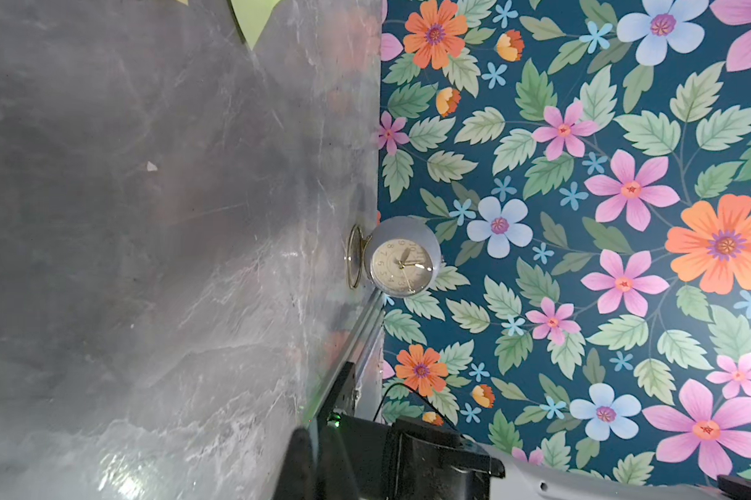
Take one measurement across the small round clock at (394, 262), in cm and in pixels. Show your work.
Real span ≈ 8.8 cm
Edges: (388, 218), (400, 297)
Span in the image = √((400 − 388)² + (297 − 218)²) = 80 px
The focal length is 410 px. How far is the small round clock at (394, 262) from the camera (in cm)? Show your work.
Depth = focal length × real span / span in the image = 410 × 8.8 / 80 = 45.1 cm
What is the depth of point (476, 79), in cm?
58.7
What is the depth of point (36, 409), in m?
0.129
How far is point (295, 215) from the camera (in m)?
0.318
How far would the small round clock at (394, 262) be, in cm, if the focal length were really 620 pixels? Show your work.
Depth = focal length × real span / span in the image = 620 × 8.8 / 80 = 68.2 cm
